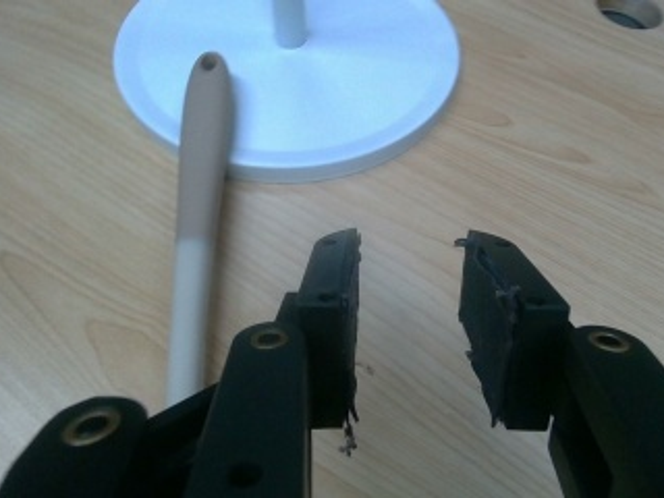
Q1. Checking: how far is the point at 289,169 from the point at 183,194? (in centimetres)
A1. 5.3

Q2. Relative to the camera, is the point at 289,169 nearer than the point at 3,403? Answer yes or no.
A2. no

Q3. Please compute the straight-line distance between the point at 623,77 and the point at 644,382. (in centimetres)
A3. 29.8

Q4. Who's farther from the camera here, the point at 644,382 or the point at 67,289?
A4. point at 67,289

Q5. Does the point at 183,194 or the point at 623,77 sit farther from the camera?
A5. point at 623,77

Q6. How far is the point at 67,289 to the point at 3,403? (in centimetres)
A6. 5.0

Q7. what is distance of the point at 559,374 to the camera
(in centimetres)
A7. 7.2

